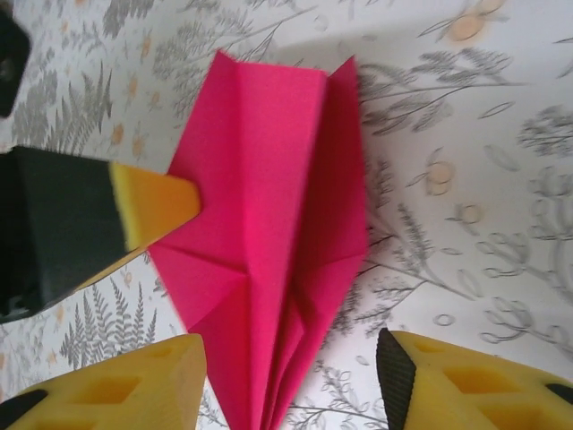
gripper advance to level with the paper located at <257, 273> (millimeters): 63
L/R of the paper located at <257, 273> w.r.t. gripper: left
